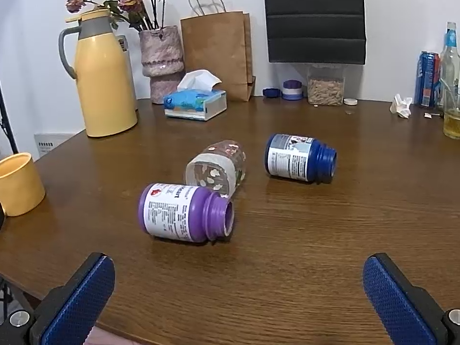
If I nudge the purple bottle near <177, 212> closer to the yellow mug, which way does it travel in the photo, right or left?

left

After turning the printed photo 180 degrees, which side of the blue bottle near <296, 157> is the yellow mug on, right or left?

right

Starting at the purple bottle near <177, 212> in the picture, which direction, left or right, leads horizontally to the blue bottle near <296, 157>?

right

